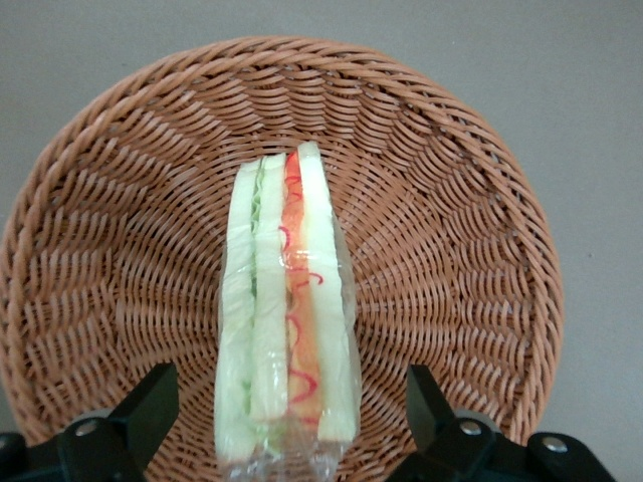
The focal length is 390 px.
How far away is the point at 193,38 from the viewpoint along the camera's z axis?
0.235 metres

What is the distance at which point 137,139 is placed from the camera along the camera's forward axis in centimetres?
20.1

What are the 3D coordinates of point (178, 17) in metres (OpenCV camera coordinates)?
(-0.088, -0.138, 0.234)

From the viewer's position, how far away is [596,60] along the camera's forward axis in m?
0.244

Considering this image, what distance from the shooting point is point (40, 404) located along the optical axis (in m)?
0.207

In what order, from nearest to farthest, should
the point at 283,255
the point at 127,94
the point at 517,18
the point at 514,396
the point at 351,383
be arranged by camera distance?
the point at 351,383
the point at 283,255
the point at 127,94
the point at 514,396
the point at 517,18

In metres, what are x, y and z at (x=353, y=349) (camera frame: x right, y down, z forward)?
(0.011, 0.041, 0.152)

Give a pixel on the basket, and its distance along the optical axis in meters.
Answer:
(452, 252), 0.241 meters

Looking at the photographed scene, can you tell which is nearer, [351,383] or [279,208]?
[351,383]

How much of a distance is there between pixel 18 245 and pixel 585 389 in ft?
1.174

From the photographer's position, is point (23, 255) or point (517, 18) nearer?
point (23, 255)

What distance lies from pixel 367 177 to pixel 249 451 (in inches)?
6.33

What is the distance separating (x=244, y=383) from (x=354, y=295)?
0.199 ft

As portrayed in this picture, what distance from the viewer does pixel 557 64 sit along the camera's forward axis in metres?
0.244

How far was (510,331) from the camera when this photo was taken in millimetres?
218

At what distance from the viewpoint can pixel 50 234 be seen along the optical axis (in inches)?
7.91

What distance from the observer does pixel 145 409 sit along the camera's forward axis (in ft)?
0.399
